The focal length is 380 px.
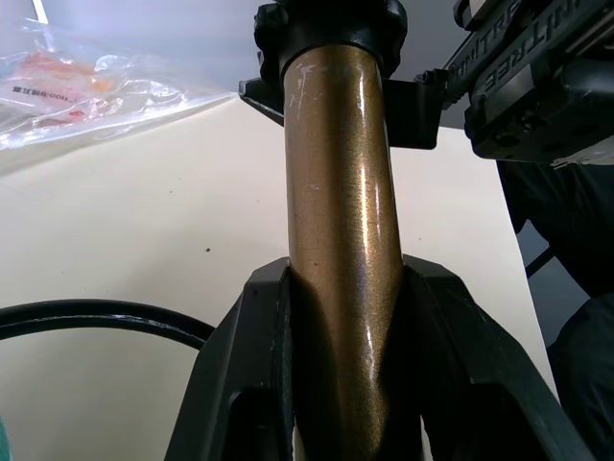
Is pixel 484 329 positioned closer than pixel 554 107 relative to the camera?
Yes

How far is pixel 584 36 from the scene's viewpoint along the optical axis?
0.08 m

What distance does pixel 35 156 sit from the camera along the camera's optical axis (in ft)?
1.22

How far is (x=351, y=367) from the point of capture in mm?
71

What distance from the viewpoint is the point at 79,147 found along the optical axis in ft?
1.29

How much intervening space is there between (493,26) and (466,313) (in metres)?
0.09

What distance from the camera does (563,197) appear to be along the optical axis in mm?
819

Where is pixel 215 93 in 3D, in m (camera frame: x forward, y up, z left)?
(0.533, 0.194, 0.132)

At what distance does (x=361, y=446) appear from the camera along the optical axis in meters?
0.07

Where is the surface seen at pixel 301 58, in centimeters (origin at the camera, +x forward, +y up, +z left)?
(9.4, 4.3, 0.2)

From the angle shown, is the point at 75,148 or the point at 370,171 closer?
the point at 370,171

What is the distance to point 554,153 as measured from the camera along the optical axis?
105 millimetres

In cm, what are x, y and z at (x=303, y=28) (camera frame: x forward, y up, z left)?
(9.3, 5.0, 0.1)

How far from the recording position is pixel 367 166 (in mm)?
86

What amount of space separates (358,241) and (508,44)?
0.240 feet

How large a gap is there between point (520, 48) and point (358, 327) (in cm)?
8.2

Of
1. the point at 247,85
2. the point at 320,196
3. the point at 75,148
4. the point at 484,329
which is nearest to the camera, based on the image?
the point at 484,329

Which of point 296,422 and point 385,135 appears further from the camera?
point 385,135

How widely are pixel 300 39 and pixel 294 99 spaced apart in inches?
0.59

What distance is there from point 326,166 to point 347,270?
2.4 centimetres

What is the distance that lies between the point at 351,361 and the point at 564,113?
7.3 cm

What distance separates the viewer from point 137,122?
451mm

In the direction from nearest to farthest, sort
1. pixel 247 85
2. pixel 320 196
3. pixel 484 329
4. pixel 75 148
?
pixel 484 329, pixel 320 196, pixel 247 85, pixel 75 148
